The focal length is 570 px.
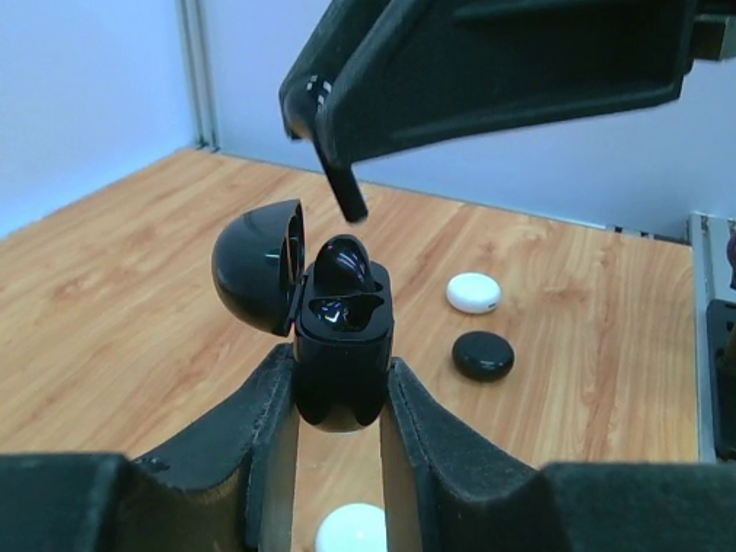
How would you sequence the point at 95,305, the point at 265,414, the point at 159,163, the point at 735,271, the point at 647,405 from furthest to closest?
the point at 159,163, the point at 95,305, the point at 647,405, the point at 735,271, the point at 265,414

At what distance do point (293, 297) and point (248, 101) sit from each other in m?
0.854

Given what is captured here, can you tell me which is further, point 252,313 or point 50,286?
point 50,286

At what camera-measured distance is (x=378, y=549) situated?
30.6 centimetres

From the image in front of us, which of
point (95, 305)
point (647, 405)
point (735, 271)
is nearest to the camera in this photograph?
point (735, 271)

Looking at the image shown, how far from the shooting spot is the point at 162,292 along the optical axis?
54.5 cm

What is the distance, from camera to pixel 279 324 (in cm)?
10.9

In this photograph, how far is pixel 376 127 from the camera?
114 millimetres

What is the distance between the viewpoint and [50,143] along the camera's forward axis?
0.693 metres

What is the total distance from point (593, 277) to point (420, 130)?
1.691 ft

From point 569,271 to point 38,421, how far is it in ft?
1.635

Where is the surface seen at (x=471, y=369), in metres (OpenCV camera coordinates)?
(0.080, 0.073, 0.445)

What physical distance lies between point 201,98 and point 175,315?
521 millimetres

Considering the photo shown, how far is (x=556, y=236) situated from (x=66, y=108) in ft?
2.031

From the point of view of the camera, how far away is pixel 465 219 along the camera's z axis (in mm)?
691

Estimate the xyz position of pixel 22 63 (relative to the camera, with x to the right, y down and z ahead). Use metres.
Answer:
(-0.397, -0.245, 0.637)

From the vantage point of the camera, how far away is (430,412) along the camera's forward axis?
0.099 metres

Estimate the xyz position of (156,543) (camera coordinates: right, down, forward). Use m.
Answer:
(-0.017, 0.022, 0.045)

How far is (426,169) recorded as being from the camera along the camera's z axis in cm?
83.5

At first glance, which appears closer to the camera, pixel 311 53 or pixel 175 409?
pixel 311 53

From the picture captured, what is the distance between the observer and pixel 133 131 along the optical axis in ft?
2.677

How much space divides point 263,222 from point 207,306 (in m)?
0.431
